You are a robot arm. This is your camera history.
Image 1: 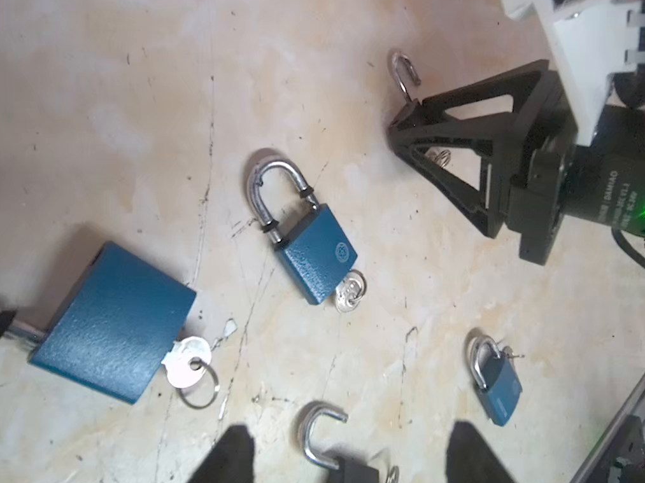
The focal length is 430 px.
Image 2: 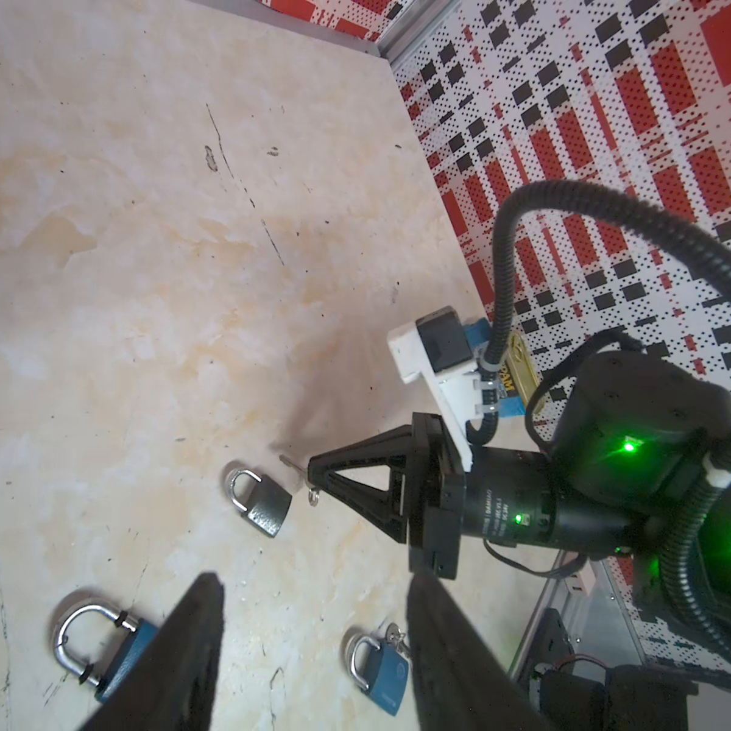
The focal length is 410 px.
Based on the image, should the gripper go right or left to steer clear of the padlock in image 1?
right

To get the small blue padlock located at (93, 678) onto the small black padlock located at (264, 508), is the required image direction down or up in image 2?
up

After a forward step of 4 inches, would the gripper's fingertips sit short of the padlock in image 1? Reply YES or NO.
YES

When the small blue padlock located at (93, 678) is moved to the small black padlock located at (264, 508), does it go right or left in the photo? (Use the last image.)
right

